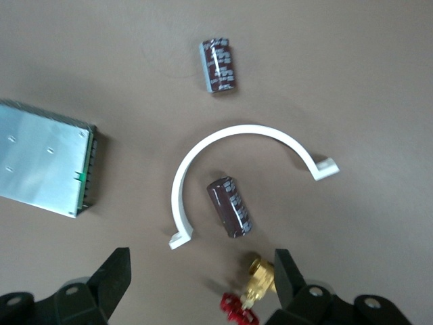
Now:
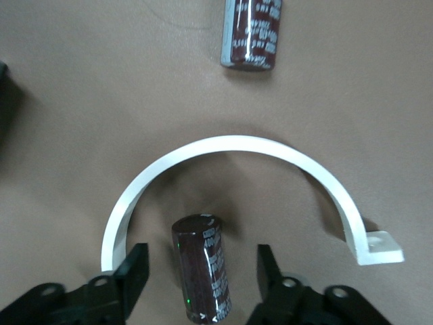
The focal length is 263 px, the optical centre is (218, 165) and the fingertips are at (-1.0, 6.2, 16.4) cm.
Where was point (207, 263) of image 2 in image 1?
[230, 200]
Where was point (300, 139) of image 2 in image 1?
[265, 119]
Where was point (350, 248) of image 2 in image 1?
[310, 173]
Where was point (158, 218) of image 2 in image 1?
[198, 187]
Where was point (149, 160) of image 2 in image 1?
[184, 154]
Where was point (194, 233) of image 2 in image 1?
[219, 186]
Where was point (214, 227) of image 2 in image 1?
[229, 180]
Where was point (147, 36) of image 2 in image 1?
[165, 88]
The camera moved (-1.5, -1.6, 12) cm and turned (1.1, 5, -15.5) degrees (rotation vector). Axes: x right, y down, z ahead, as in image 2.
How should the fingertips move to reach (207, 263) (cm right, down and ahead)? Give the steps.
Same point in image 1: (230, 200)
Lens distortion: small
Without the rotation = (230, 200) rotated by (-1.1, -5, 15.5) degrees = (197, 204)
Disparity in y = 204 − 263 = -59 px
Pixels from centre = 204 − 165 = 39 px
Depth = (focal length × move down − pixels from centre × move ahead) / disparity = (263 × (-1.6) − 39 × 12) / (-59) = (-420.8 − 468) / (-59) = -888.8 / (-59) = 15.1 cm
Right of the camera = (x − centre x) × depth / focal length = (207 − 218) × 15.1 / 263 = -0.6 cm
Down from the camera = (y − centre y) × depth / focal length = (263 − 165) × 15.1 / 263 = 5.6 cm
From the fingertips = (right, down, depth) − fingertips = (-0.6, 5.6, 15.1) − (-1.0, 6.2, 16.4) = (0.4, -0.6, -1.3) cm
Would closing now pinch that exact spot? yes
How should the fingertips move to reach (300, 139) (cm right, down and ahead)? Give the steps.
Same point in image 1: (265, 119)
Lens distortion: small
Without the rotation = (265, 119) rotated by (-1.1, -5, 15.5) degrees = (251, 136)
Disparity in x = 251 − 300 = -49 px
Pixels from centre = 251 − 218 = 33 px
Depth = (focal length × move right − pixels from centre × move ahead) / disparity = (263 × (-1.5) − 33 × 12) / (-49) = (-394.5 − 396) / (-49) = -790.5 / (-49) = 16.1 cm
Right of the camera = (x − centre x) × depth / focal length = (300 − 218) × 16.1 / 263 = 5.0 cm
Down from the camera = (y − centre y) × depth / focal length = (139 − 165) × 16.1 / 263 = -1.6 cm
From the fingertips = (right, down, depth) − fingertips = (5.0, -1.6, 16.1) − (-1.0, 6.2, 16.4) = (6.0, -7.8, -0.3) cm
Would closing now pinch that exact spot? no
